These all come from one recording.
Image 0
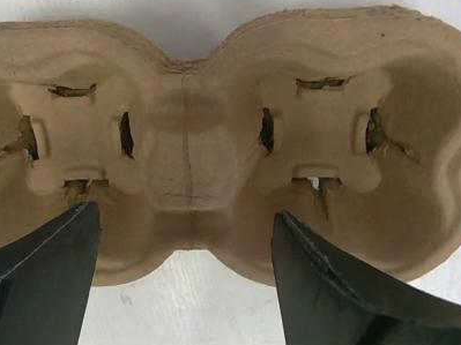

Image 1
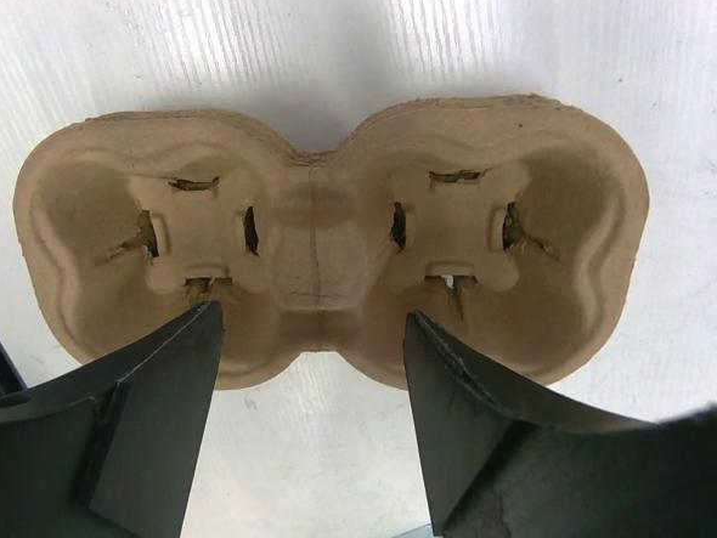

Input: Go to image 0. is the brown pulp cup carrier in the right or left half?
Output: right
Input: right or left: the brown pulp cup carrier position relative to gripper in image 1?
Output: right
